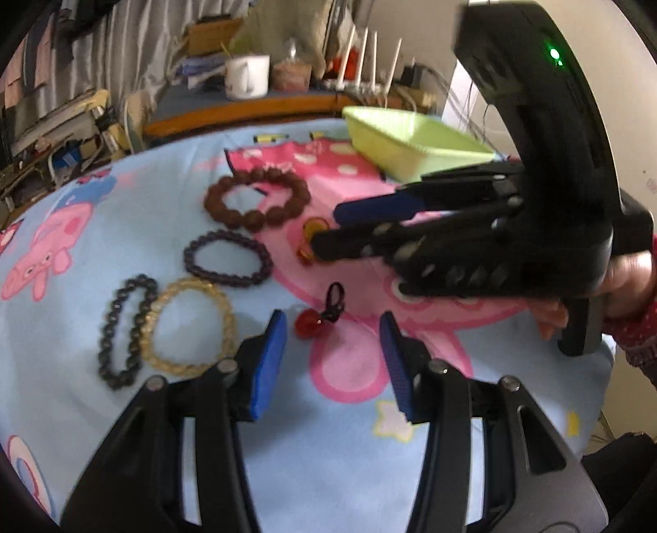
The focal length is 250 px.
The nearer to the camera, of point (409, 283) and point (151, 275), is point (409, 283).
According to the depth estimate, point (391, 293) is 16 centimetres from the camera.
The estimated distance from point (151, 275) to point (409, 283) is 16 centimetres.
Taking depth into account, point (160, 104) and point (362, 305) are 67 centimetres apart.
